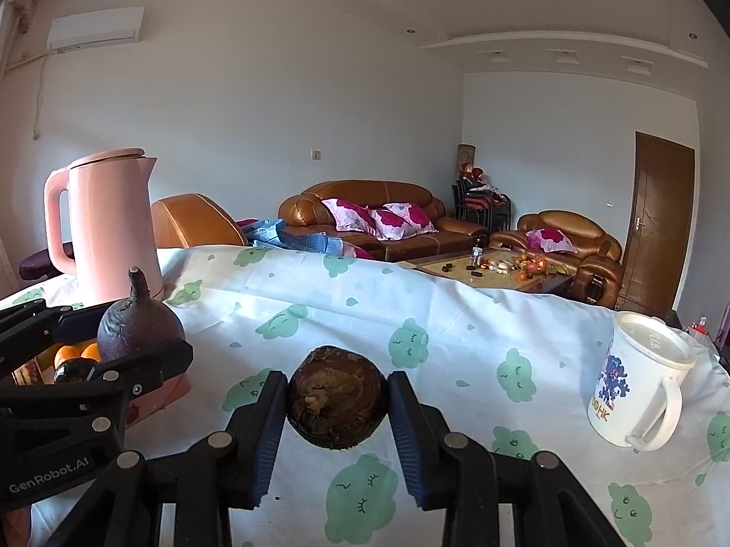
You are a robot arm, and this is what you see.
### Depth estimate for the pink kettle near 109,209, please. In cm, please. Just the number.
31.7

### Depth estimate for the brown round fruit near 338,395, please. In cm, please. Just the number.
10.6

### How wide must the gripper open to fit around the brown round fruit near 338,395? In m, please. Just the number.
0.036

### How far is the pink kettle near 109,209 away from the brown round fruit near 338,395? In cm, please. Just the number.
38.7

